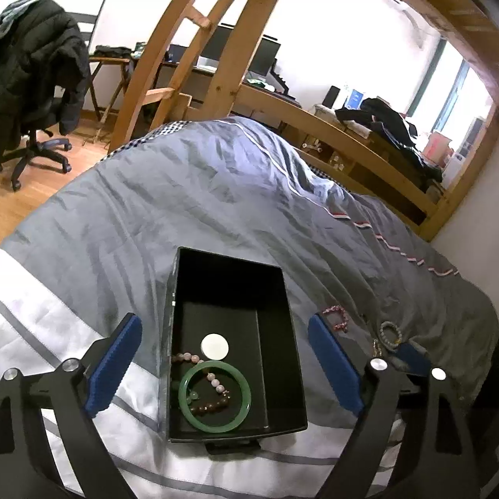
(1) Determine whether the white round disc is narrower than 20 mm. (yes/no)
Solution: No
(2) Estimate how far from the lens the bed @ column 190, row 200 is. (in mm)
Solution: 326
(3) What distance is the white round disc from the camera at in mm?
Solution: 240
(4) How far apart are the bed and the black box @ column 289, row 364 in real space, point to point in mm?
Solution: 247
